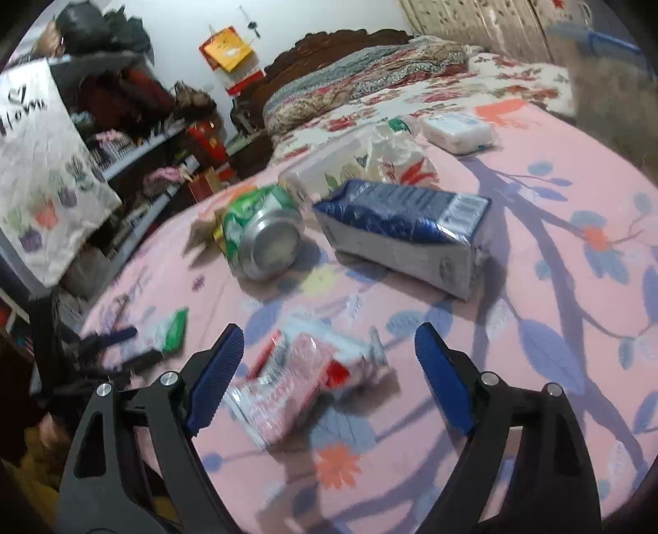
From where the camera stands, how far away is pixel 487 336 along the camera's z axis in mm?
118

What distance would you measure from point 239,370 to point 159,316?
0.20 metres

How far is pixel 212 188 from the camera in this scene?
160.5 cm

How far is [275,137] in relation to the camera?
1.32m

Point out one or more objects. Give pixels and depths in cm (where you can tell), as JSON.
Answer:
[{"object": "dented green can", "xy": [259, 238], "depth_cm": 19.4}, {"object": "tissue pack", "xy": [456, 131], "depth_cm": 24.4}, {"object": "blue carton", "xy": [403, 229], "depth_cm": 13.6}, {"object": "red-and-white wrapper", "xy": [304, 377], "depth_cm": 13.1}, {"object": "clear bag", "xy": [370, 164]}]

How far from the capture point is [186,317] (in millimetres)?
250

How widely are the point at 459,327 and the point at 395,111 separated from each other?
2.870ft

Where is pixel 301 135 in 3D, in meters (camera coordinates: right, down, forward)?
(-0.121, -0.581, 1.036)

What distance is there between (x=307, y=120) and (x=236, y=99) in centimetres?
119.5

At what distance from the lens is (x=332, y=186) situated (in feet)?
0.79

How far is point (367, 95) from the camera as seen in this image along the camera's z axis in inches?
46.74

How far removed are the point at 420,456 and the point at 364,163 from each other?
0.837ft

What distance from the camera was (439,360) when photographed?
8.6cm

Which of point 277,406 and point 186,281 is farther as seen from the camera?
point 186,281

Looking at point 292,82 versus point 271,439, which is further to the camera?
point 292,82

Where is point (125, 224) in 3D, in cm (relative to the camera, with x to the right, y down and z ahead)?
(-107.6, -21.1, 101.2)

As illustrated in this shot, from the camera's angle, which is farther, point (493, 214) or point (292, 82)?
point (292, 82)

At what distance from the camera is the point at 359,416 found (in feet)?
0.40
